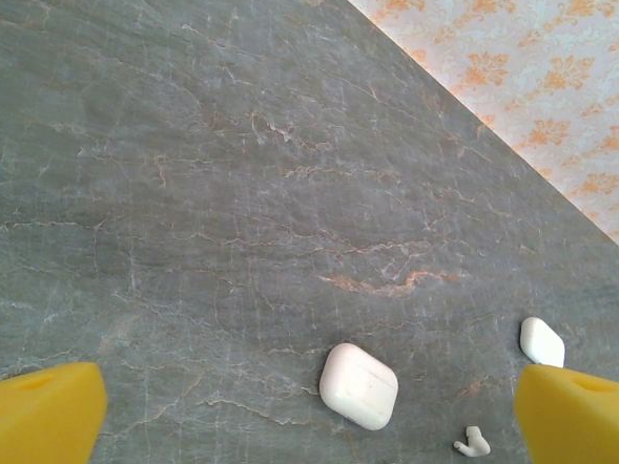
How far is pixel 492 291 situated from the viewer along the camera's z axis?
434 mm

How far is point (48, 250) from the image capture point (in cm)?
20.9

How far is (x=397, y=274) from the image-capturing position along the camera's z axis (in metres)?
0.357

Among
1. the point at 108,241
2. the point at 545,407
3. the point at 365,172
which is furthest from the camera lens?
the point at 365,172

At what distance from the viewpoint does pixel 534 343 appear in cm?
42.1

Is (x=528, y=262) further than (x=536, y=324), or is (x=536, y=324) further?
(x=528, y=262)

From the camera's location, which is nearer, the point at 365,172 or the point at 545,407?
the point at 545,407

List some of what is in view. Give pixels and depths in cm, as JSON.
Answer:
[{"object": "small white case", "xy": [542, 342], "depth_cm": 42.5}]

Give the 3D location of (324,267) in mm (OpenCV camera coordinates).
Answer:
(11, 26, 312)

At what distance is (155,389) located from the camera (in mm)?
219

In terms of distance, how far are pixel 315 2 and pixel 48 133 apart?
0.295 m

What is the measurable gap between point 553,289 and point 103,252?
51.3 centimetres

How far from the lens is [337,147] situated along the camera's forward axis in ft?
1.186

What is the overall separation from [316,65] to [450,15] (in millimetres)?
196

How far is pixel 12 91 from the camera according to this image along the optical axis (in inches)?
8.73

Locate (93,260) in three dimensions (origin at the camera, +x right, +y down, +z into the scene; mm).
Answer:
(-117, 16, 220)

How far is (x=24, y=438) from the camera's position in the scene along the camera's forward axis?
0.068m

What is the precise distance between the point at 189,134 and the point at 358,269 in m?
0.163
